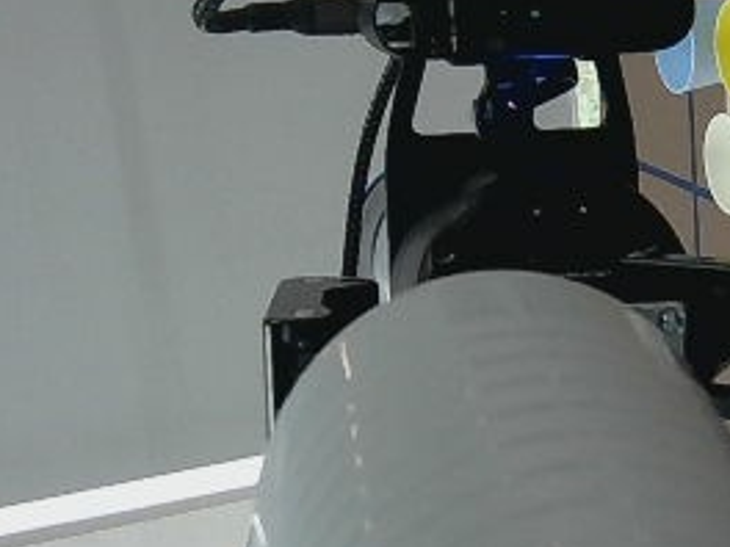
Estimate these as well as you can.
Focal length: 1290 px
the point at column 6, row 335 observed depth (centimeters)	238.6
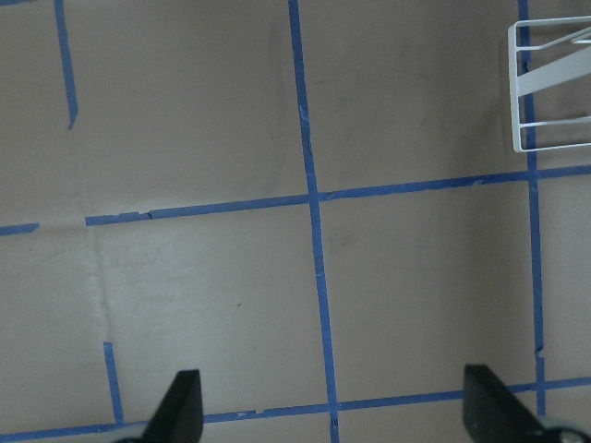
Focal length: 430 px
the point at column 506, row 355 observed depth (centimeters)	48.2
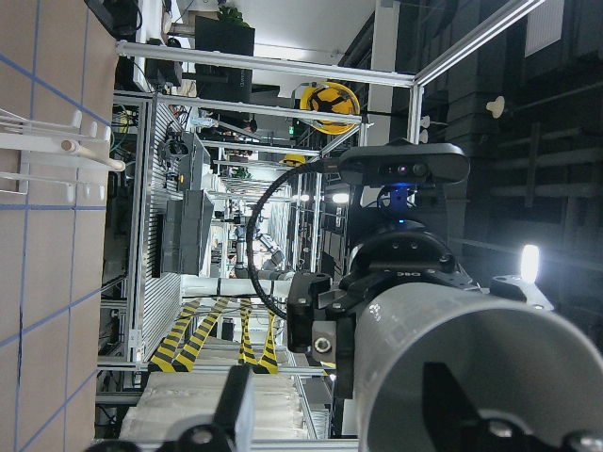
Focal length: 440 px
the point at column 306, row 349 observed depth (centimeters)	23.0
